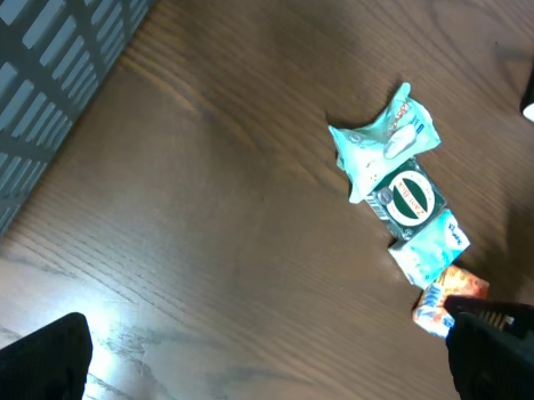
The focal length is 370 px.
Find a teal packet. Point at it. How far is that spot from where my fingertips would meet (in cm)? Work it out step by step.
Where the fingertips would meet: pixel (263, 336), depth ≈ 9.5 cm
Teal packet: pixel (375, 146), depth ≈ 35.1 cm
Ahead = object depth − fingertip depth = 35.1 − 9.5 = 25.6 cm
Right of the fingertips ≈ 10.4 cm
Down from the fingertips ≈ -8.9 cm
Distance = √(ahead² + right² + down²) = √(25.6² + 10.4² + (-8.9)²) = 29.0 cm
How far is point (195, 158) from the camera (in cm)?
34.9
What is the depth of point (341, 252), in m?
0.38
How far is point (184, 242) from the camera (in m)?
0.35
